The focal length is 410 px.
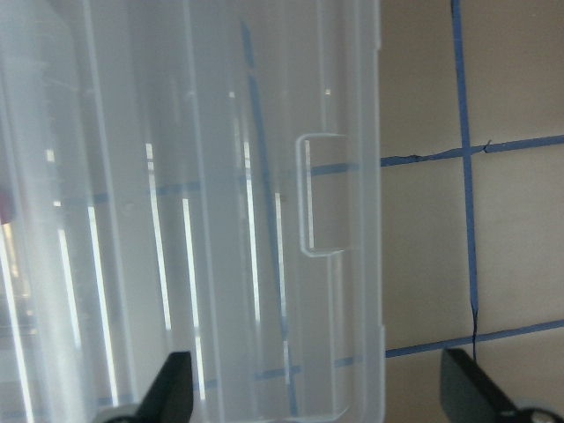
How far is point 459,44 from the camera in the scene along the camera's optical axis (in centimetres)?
45.9

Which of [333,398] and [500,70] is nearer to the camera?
[500,70]

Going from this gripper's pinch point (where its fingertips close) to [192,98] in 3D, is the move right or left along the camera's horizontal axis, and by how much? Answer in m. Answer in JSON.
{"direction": "left", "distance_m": 0.109}

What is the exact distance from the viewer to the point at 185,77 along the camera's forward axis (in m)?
0.435

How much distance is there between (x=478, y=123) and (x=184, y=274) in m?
0.382

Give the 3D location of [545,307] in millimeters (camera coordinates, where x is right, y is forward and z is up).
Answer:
(335, 523, -124)

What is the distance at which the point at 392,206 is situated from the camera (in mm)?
482

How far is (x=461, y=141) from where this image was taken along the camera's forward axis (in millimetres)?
478

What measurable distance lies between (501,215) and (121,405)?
50.9 centimetres

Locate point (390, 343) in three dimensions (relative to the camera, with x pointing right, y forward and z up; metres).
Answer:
(0.133, 0.508, -0.163)

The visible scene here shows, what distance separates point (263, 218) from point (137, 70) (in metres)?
0.207

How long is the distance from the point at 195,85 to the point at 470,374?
39.3 centimetres

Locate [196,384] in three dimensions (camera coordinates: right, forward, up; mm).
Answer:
(-105, 489, -207)

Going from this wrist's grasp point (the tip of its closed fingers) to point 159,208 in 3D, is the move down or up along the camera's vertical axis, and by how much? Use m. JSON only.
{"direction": "up", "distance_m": 0.061}

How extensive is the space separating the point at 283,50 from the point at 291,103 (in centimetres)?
5.6

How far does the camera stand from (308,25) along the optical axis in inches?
17.29

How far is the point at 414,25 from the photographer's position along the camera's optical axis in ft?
1.480

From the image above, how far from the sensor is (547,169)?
49.4 centimetres

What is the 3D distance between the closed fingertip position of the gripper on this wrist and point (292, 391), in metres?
0.381

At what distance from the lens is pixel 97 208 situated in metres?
0.446

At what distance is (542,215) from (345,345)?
29.1 cm

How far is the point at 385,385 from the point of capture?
0.516 meters

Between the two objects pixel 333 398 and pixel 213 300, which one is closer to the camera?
pixel 213 300

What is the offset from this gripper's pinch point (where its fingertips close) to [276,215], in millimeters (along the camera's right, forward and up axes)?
(-20, 309, 53)

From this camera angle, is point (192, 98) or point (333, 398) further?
point (333, 398)
